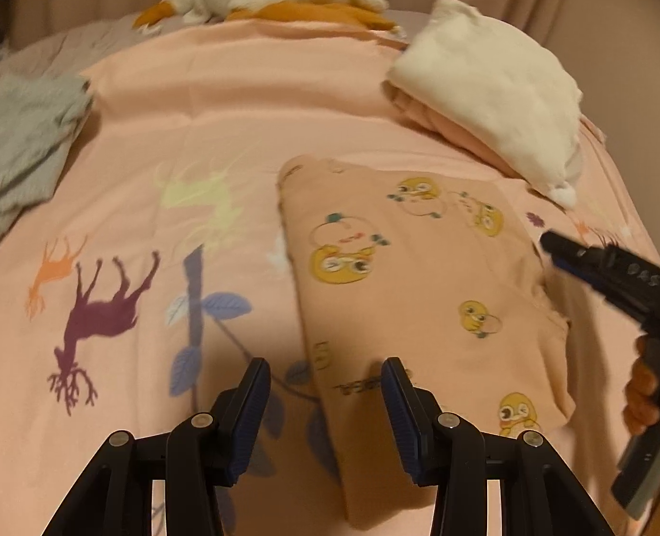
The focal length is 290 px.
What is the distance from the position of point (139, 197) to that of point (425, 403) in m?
0.26

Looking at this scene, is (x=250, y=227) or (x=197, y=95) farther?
(x=197, y=95)

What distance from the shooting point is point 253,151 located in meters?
0.26

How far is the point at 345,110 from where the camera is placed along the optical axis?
0.32 metres

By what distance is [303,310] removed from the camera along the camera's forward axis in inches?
6.70

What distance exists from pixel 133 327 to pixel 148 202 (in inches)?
4.39

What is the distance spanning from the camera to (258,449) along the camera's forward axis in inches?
5.02

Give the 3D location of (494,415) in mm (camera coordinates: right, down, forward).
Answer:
(90, 78, 127)

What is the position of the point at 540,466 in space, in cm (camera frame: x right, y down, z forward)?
(5.6, 5.0, 4.9)

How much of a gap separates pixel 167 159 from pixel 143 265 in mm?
125

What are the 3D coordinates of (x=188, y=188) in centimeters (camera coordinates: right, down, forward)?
(-11.8, -6.9, 22.3)

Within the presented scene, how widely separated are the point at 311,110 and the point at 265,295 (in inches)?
9.55

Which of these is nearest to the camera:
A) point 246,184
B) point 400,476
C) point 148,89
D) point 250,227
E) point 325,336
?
point 400,476

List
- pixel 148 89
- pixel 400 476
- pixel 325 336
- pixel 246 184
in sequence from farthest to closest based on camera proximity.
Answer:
pixel 148 89, pixel 246 184, pixel 325 336, pixel 400 476

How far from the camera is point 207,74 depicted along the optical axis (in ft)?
0.87

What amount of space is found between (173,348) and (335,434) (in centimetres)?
10.4

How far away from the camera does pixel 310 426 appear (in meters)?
0.14

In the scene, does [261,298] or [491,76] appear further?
[491,76]

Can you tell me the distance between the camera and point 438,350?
14.7 cm

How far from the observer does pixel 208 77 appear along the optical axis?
0.27 m

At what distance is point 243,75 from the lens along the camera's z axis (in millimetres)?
274

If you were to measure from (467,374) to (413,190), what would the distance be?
13.8 centimetres

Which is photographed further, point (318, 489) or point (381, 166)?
point (381, 166)
